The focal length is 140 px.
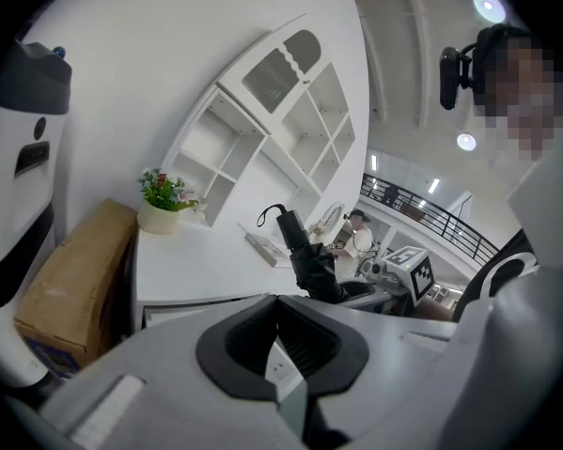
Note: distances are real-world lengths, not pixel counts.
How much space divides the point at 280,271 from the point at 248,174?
2.078ft

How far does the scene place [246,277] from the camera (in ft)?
1.501

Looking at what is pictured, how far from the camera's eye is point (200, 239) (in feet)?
1.608

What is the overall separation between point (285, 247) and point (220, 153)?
0.845m

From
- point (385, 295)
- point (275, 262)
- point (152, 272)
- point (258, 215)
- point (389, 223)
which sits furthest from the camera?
point (389, 223)

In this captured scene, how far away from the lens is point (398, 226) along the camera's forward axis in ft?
12.032

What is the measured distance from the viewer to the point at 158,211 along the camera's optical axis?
0.324 m

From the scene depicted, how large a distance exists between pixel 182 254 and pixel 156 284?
0.144m

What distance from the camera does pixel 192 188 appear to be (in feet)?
1.262

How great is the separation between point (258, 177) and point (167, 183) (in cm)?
66.5

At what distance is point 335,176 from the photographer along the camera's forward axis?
1122 mm

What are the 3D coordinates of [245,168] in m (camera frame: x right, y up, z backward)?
(-0.155, 0.248, -0.586)

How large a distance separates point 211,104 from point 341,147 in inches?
42.07

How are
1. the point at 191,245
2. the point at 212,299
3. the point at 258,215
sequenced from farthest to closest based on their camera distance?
the point at 258,215, the point at 191,245, the point at 212,299

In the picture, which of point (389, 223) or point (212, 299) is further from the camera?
point (389, 223)

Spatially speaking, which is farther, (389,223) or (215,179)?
(389,223)

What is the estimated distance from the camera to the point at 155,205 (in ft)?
1.074

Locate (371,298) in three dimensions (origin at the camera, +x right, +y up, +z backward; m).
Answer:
(0.129, -0.104, -0.170)

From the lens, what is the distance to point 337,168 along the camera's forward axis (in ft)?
3.617

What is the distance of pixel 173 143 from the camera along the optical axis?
0.357 metres

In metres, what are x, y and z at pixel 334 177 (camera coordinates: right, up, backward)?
(0.441, 0.403, -1.120)

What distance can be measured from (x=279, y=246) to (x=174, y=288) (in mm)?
861

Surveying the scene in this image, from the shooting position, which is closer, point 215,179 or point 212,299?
point 212,299
